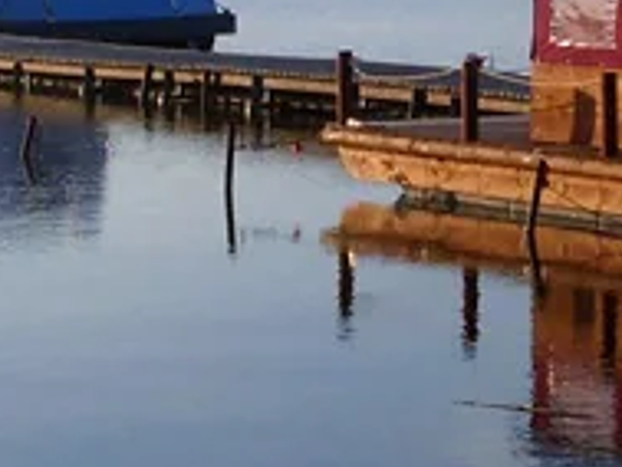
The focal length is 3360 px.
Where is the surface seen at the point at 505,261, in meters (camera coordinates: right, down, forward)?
(1.41, 0.20, 24.43)

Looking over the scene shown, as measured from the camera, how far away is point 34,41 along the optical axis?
1697 inches

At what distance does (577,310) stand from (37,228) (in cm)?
629

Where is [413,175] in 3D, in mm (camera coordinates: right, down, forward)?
(820, -463, 26952)

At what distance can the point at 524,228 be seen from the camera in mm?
25717

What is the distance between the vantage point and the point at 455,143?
26.5 m

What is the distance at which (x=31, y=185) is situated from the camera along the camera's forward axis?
99.6ft

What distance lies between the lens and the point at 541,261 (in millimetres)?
24298

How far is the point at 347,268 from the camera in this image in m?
24.4

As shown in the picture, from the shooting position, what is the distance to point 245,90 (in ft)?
125

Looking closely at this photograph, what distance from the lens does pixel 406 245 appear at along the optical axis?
2553cm

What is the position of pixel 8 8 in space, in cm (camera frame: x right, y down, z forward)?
(-408, -304, 4531)

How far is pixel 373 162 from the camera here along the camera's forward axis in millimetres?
27256
